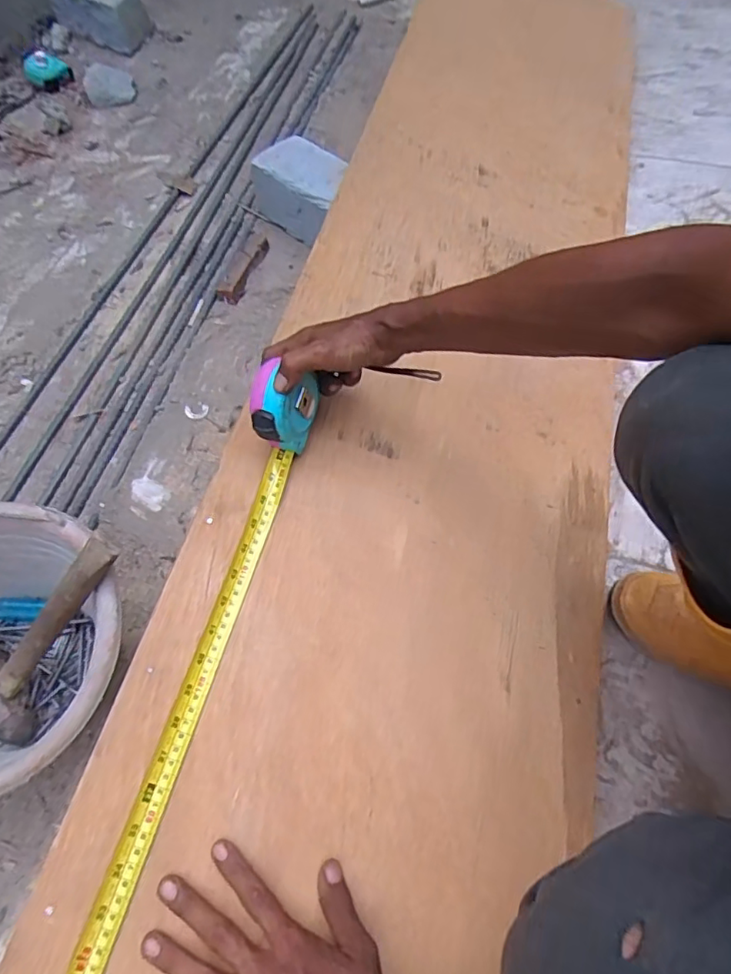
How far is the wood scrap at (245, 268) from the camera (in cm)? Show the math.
Edges: (263, 234), (223, 301)
Real size ≈ 12.4 cm
Apparent size = sqrt((263 - 223)^2 + (301 - 234)^2) = 78 px
Focal length ≈ 570 px
Depth = focal length * real size / apparent size = 570 * 12.4 / 78 = 90.6 cm
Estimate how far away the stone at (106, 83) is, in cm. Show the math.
Edges: (82, 85), (136, 85)
Real size ≈ 11.1 cm
Apparent size = 136 - 82 = 54 px
Depth = focal length * real size / apparent size = 570 * 11.1 / 54 = 117.2 cm
